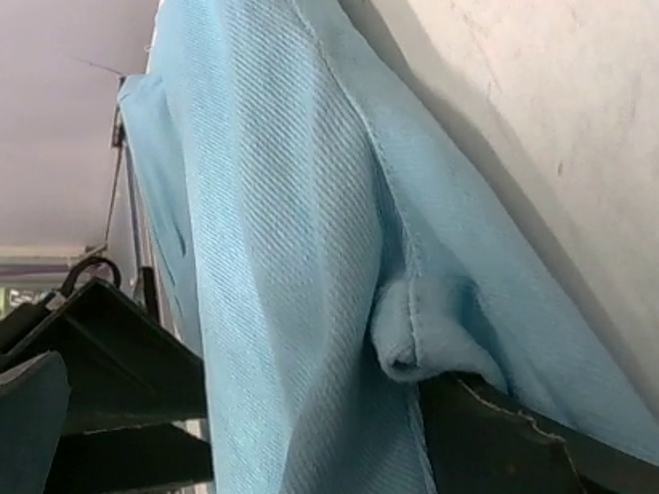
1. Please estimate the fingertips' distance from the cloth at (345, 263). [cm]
3.5
